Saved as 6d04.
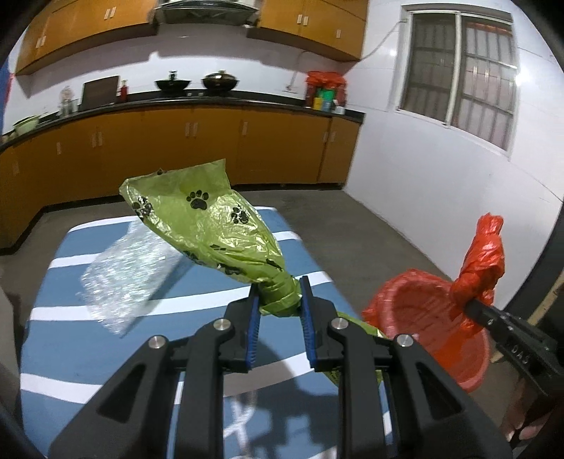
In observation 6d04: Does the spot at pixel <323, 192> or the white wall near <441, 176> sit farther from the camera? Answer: spot at pixel <323, 192>
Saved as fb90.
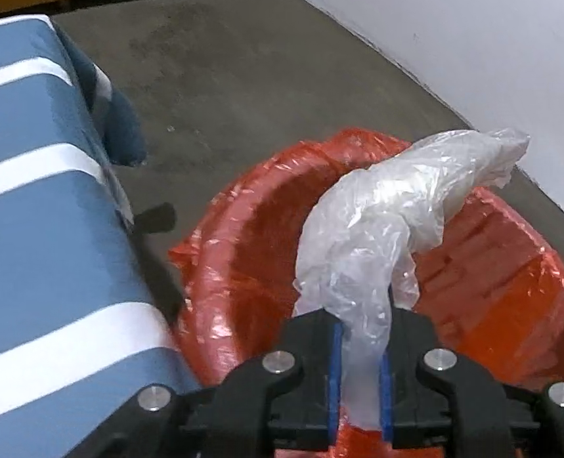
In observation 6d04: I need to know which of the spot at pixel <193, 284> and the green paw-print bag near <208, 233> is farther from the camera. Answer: spot at pixel <193, 284>
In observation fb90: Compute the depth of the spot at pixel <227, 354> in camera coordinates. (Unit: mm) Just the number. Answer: 179
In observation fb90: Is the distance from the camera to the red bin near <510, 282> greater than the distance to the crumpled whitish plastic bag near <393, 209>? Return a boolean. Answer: True
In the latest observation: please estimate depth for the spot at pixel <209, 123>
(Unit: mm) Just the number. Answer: 1063
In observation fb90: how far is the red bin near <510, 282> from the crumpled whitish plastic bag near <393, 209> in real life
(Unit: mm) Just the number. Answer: 254
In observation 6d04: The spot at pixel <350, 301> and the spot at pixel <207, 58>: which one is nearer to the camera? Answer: spot at pixel <350, 301>
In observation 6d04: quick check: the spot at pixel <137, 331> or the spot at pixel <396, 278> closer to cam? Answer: spot at pixel <137, 331>
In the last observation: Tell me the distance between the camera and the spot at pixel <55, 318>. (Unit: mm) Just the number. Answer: 175
